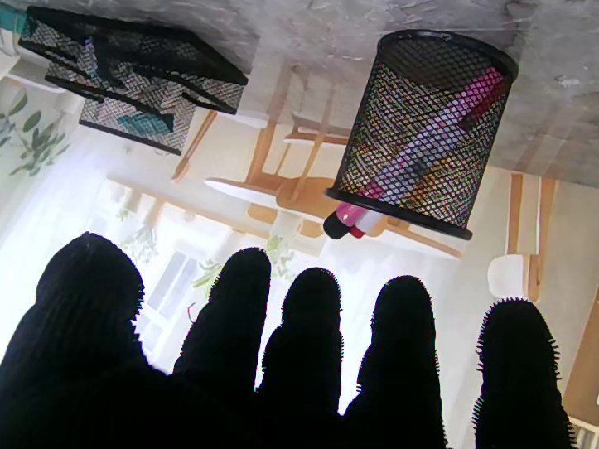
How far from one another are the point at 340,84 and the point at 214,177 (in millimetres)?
396

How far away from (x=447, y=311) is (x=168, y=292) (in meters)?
0.42

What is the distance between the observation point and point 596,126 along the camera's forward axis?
0.30 meters

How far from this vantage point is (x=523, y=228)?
0.49 meters

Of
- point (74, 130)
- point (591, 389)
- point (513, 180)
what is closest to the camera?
point (591, 389)

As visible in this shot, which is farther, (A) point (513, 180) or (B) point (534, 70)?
(A) point (513, 180)

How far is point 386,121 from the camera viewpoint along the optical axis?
259 mm

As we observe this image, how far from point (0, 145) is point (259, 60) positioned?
87.6 centimetres

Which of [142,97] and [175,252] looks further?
[175,252]

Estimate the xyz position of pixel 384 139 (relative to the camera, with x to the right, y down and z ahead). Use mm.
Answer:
(48, -48, 258)

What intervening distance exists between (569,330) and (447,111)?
308mm

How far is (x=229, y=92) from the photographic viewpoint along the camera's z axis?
44.2 cm

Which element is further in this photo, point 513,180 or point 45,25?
point 513,180

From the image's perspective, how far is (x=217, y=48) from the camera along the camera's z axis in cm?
38.8

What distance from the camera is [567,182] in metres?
0.48

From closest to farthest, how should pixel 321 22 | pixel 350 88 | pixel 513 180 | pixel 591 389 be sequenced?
pixel 321 22
pixel 350 88
pixel 591 389
pixel 513 180

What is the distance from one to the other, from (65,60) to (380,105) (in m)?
0.33

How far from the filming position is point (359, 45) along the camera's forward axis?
28.6 cm

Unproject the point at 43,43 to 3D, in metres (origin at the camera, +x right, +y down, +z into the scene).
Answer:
(-0.247, -0.174, 0.427)

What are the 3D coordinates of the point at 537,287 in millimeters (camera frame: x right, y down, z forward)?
(241, 64, 464)

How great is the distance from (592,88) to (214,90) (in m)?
0.31

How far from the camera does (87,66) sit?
1.417 feet

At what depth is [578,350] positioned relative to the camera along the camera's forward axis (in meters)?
0.43
